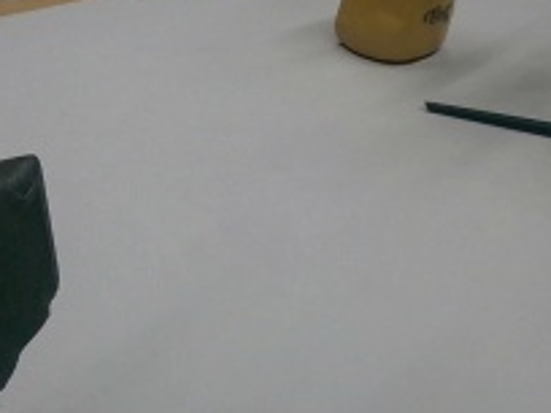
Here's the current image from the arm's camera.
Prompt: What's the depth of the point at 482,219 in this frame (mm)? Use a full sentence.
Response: Looking through the camera, the point at 482,219 is about 255 millimeters away.

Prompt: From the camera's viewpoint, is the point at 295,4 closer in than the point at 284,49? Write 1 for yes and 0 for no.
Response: 0

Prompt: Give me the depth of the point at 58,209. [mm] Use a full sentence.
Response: Along the camera's viewing axis, the point at 58,209 is 240 millimeters out.

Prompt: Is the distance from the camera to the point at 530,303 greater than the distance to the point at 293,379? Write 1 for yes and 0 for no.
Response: 1

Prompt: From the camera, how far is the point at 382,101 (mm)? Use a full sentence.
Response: By my estimate, the point at 382,101 is 348 millimeters from the camera.

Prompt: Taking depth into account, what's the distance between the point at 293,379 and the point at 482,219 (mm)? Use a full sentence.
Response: In the real scene, the point at 293,379 and the point at 482,219 are separated by 123 millimeters, point to point.

